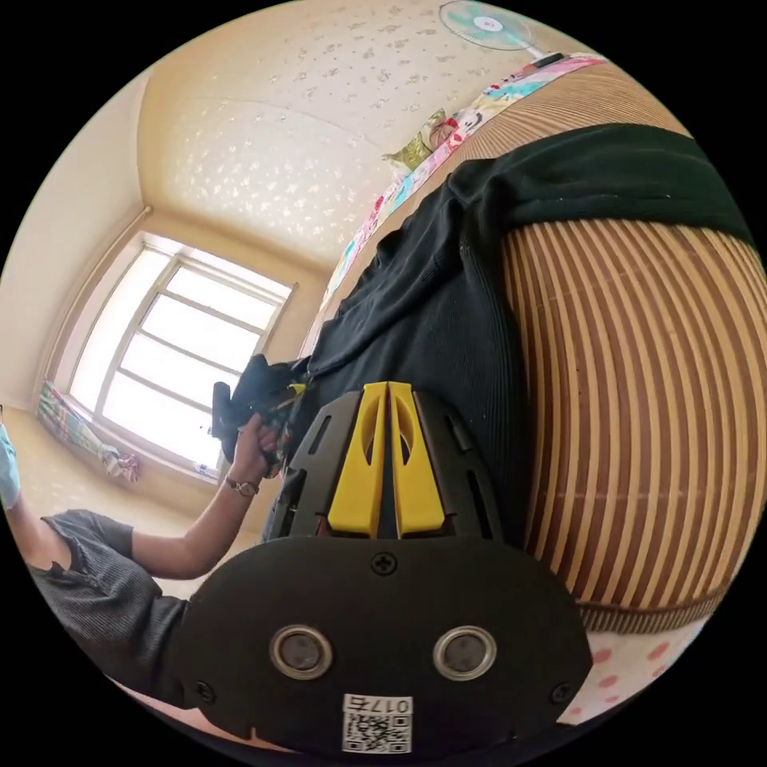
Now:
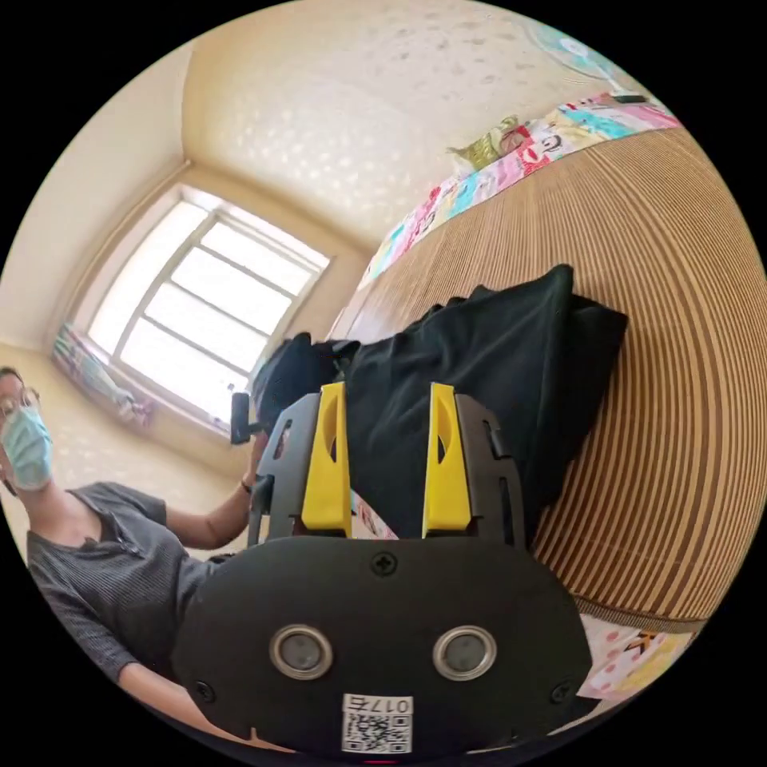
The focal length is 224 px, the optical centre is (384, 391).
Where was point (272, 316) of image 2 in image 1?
[242, 354]
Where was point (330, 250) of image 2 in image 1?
[290, 279]
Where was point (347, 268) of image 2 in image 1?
[308, 294]
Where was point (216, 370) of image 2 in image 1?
[195, 416]
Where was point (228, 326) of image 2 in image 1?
[202, 369]
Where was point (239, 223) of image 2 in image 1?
[200, 265]
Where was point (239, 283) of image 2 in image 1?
[207, 325]
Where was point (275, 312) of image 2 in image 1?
[245, 350]
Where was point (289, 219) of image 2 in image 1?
[247, 255]
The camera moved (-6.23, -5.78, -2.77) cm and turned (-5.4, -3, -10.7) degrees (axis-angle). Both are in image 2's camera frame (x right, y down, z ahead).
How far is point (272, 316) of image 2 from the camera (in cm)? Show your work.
In image 1: (242, 354)
Lens distortion: too large to triangulate
Estimated depth ≈ 178.7 cm
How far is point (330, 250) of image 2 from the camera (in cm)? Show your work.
In image 1: (290, 279)
Lens distortion: too large to triangulate
Estimated depth ≈ 181.4 cm
